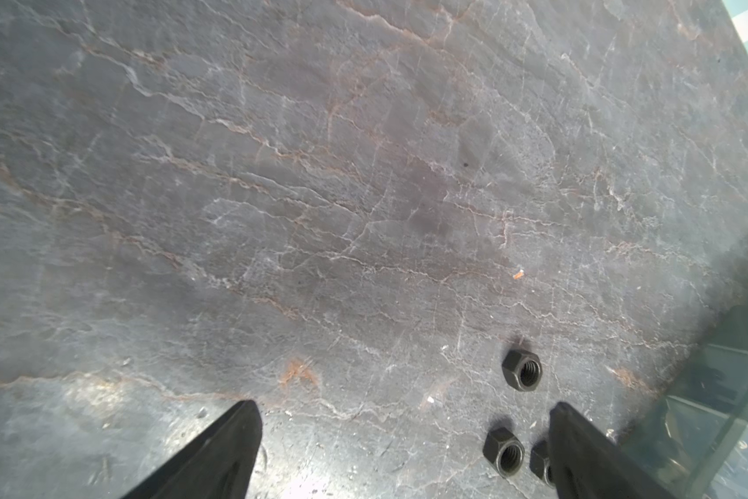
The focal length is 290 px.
Determine the axial distance between the fingertips and the black nut at [539, 462]. Give it in millimeters. Answer in JSON. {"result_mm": 47}
Operator check: the black nut at [539, 462] left or right of TCP? Answer in JSON. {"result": "right"}
